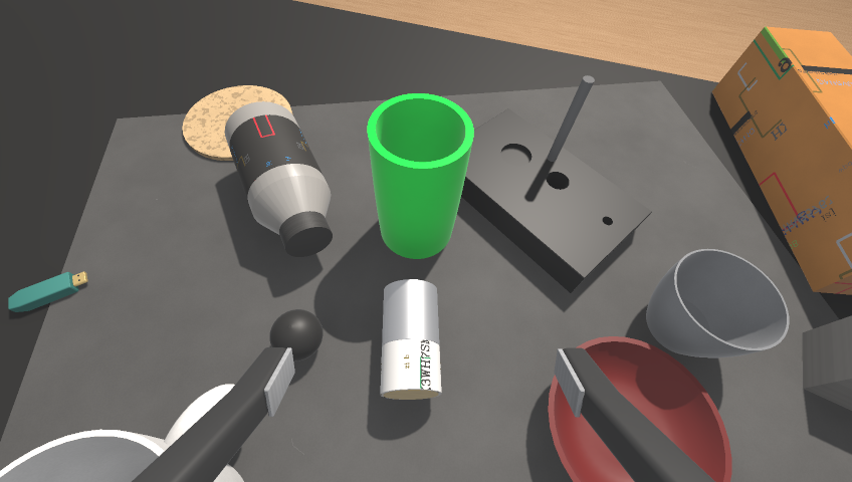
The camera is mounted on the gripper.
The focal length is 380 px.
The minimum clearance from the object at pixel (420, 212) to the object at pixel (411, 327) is 2.9 cm.
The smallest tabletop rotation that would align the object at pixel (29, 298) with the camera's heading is 55°.
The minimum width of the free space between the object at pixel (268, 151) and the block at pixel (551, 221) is 8.5 cm.
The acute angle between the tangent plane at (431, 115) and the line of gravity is 0°.
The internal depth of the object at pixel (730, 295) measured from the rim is 4.5 cm.
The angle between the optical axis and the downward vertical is 31°.
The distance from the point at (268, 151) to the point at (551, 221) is 19.2 cm.
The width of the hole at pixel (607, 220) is 0.7 cm.
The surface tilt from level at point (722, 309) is 73°.
